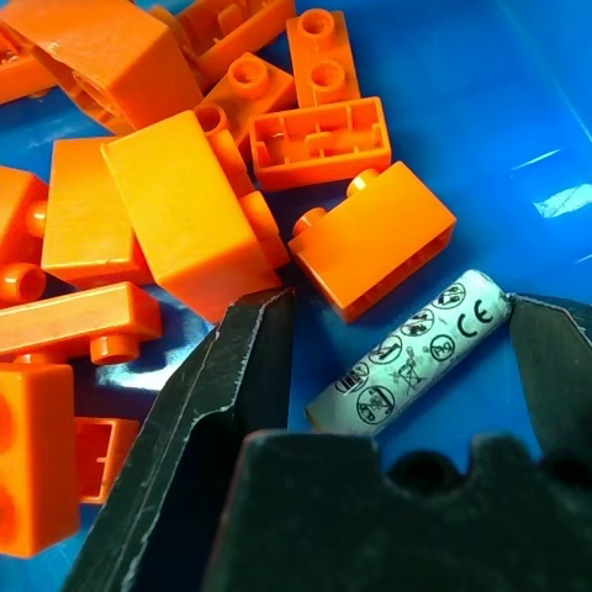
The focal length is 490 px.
A grasp on the orange plastic block requires a jaw opening of about 21 millimetres.
From the viewpoint of this photo, the orange plastic block is 99 millimetres away.
From the viewpoint of this photo, the slim silvery-white battery is 95 millimetres away.
The slim silvery-white battery lies at a distance from the orange plastic block of about 23 millimetres.
